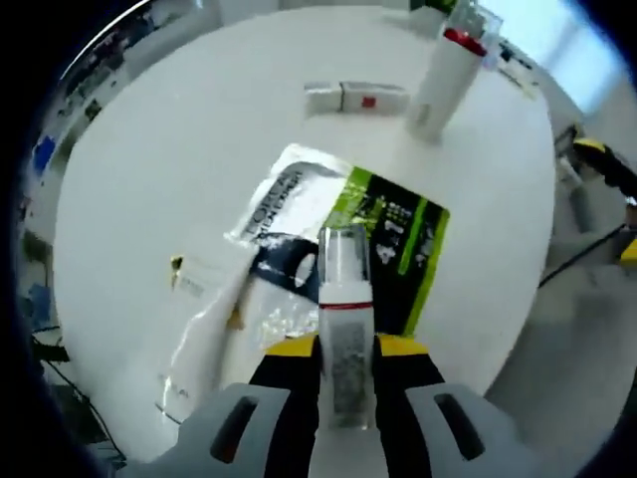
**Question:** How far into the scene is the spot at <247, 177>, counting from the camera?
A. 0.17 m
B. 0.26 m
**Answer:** A

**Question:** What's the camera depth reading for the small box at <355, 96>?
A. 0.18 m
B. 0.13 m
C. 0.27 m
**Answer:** A

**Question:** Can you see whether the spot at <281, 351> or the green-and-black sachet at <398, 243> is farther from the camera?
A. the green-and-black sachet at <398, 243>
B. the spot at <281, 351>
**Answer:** A

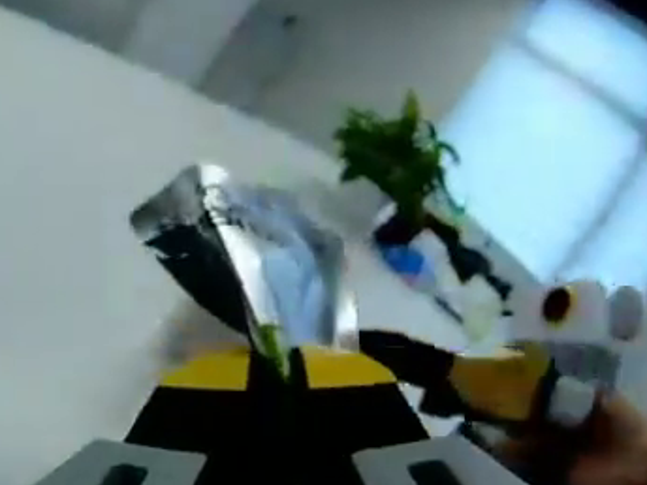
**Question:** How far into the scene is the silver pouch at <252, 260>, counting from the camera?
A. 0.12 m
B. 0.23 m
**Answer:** A

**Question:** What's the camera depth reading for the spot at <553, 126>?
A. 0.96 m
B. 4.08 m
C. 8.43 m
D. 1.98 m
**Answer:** D

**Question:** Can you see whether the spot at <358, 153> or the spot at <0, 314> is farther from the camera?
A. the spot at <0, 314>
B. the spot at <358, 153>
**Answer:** B

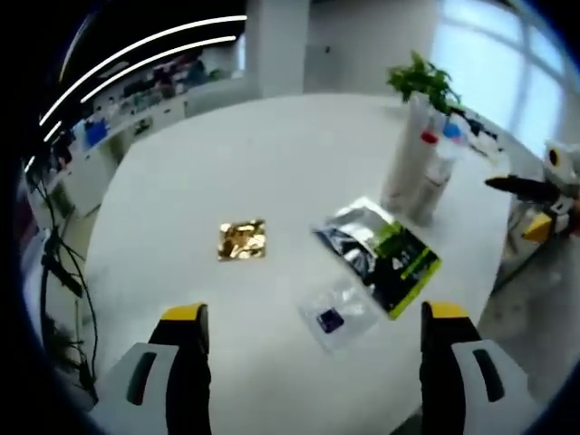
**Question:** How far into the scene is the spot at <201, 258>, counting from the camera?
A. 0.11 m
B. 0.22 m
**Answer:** B

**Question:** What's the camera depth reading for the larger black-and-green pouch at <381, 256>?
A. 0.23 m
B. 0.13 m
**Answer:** A

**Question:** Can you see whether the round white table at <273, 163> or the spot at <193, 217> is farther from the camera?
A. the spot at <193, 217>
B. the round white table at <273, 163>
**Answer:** B

